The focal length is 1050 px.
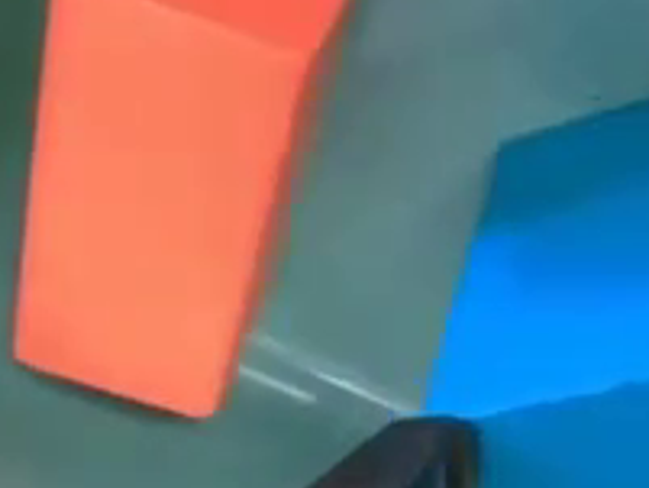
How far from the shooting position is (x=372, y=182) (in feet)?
0.533

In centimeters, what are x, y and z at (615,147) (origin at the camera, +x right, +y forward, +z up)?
(3.9, 13.7, 1.3)

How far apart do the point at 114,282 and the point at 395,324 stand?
0.053 meters

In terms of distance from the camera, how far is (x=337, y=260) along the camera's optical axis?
0.566 ft

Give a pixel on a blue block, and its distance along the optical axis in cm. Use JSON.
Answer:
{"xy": [592, 386], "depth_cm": 9.9}

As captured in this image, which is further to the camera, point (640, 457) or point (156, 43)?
point (156, 43)

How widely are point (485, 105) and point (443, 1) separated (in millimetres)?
16

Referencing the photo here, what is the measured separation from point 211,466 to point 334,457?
21mm

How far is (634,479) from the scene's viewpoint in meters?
0.102

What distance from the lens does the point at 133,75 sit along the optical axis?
0.125 metres

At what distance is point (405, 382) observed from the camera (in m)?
0.183

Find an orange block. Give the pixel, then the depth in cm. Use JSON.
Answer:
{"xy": [163, 156], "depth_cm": 13.0}

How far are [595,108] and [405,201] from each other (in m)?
0.033

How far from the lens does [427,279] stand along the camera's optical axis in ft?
0.558

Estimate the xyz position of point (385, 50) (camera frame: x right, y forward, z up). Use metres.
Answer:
(0.009, 0.150, 0.027)

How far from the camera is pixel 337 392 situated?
0.187 metres

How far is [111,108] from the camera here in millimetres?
127
